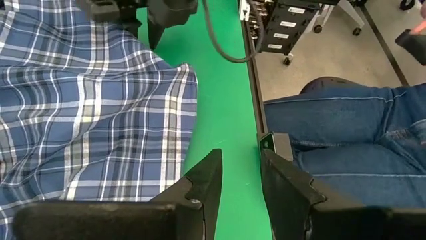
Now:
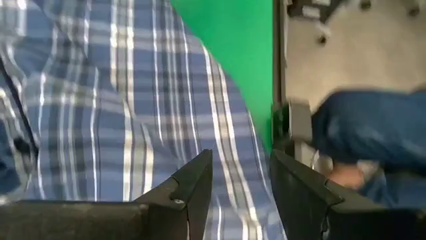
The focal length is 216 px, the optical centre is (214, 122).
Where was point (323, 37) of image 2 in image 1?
[287, 59]
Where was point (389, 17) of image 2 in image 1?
[338, 36]
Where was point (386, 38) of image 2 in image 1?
[339, 54]
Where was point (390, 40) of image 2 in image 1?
[343, 56]
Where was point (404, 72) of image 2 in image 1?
[359, 82]
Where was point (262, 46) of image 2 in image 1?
[242, 86]
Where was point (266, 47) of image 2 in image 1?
[245, 86]
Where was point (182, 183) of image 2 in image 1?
on the gripper
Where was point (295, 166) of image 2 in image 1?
on the gripper
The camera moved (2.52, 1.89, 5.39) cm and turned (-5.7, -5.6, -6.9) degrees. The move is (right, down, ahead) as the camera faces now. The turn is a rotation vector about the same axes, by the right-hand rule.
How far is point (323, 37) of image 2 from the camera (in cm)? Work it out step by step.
Match in image 1: (287, 59)
Lens distortion: small
With the camera's turn undone = (287, 59) rotated by (5.7, 5.6, 6.9) degrees = (323, 43)
Disparity in y = 43 - 37 = 6 px, too small to triangulate
Estimated depth ≈ 141.2 cm
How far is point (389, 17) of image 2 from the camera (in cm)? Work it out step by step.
Match in image 1: (338, 36)
Lens distortion: small
With the camera's turn undone = (338, 36) rotated by (5.7, 5.6, 6.9) degrees = (387, 22)
Disparity in y = 22 - 17 = 5 px, too small to triangulate
Estimated depth ≈ 158.7 cm
